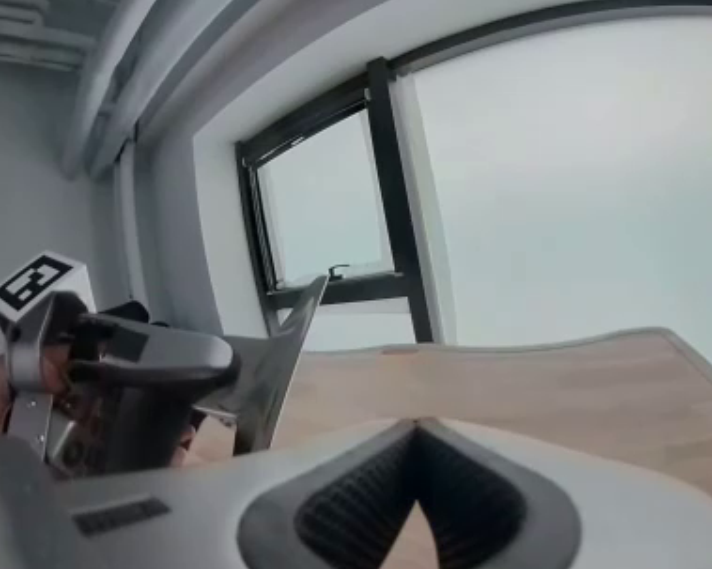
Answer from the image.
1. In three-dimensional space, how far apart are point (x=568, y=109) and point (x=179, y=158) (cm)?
Estimated: 186 cm.
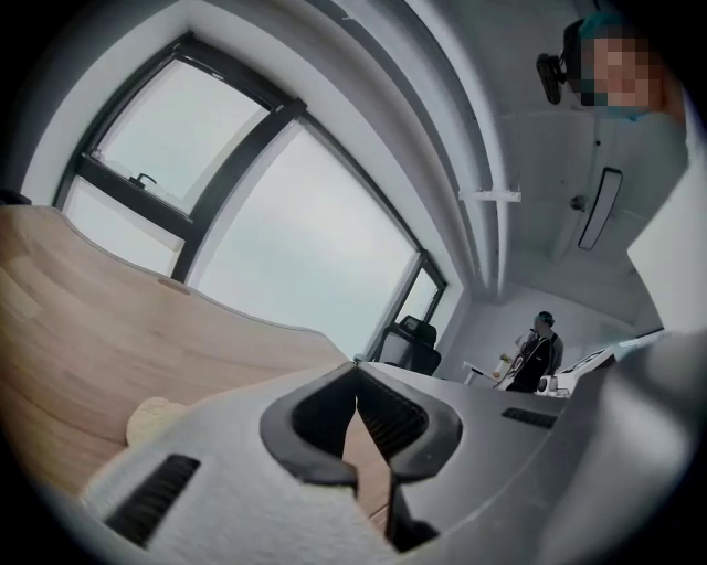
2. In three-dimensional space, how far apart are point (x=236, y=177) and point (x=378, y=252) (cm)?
Estimated: 114 cm.
